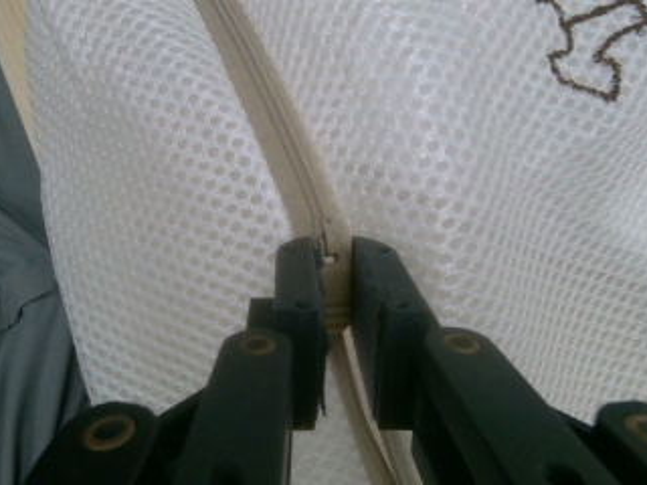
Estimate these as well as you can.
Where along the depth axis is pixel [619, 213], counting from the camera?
15 centimetres
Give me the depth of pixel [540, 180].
13 centimetres
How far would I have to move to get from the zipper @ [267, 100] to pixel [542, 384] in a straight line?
12 centimetres
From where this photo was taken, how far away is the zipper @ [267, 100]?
11 centimetres
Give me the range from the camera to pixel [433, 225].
11 centimetres
